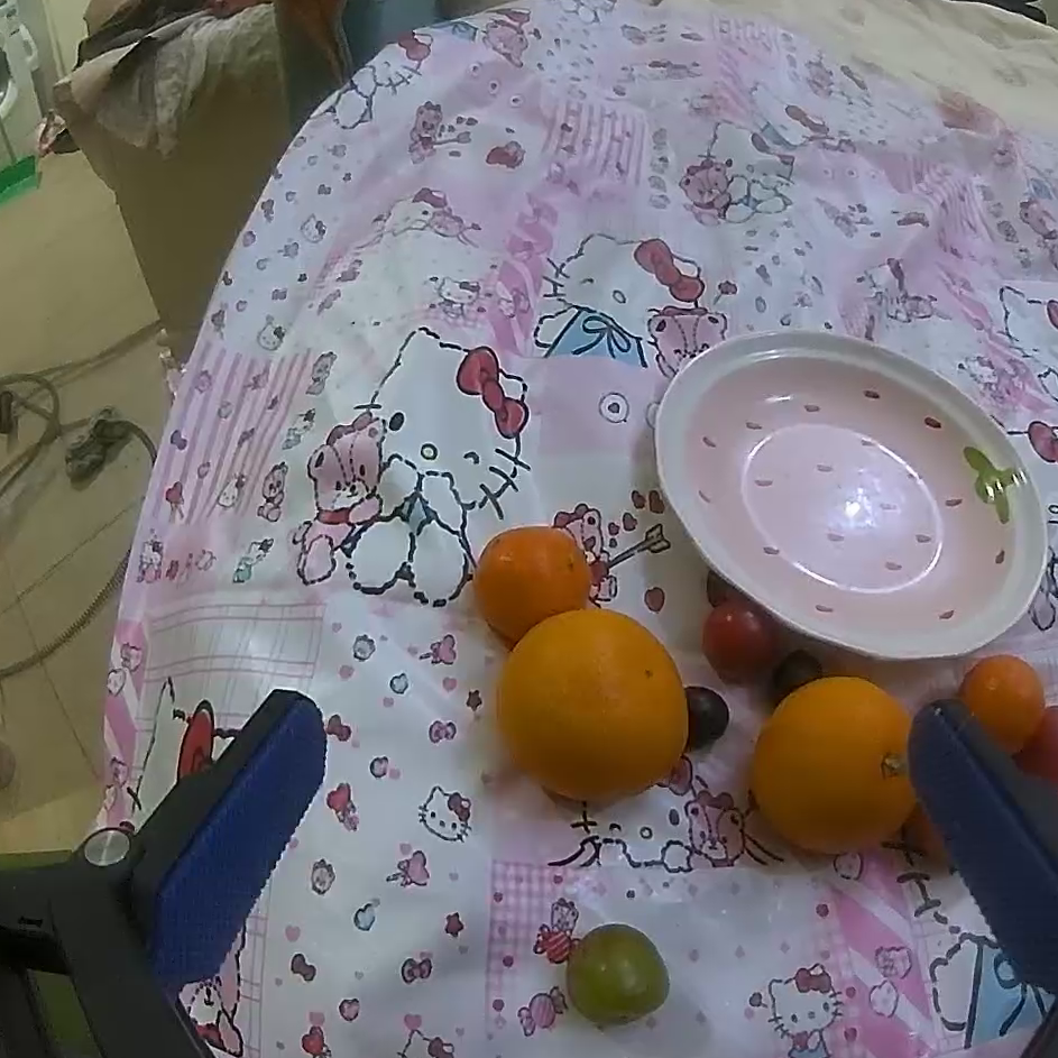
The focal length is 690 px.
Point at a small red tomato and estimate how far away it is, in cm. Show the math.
Location: (737, 635)
Edges: (715, 607), (763, 673)
Size in the image = √((763 − 715)² + (673 − 607)²) = 82 px
True size ≈ 3.2 cm
Depth = focal length × true size / size in the image = 690 × 3.2 / 82 = 26.9 cm
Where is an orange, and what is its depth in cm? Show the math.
Location: (588, 686)
Edges: (561, 612), (619, 797)
Size in the image = √((619 − 561)² + (797 − 612)²) = 194 px
True size ≈ 6.2 cm
Depth = focal length × true size / size in the image = 690 × 6.2 / 194 = 22.1 cm
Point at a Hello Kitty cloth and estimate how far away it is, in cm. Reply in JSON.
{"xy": [476, 270], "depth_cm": 36.8}
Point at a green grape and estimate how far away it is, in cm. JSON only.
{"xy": [613, 969], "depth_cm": 16.4}
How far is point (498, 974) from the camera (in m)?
0.174
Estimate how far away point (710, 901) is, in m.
0.201
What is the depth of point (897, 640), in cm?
25.0
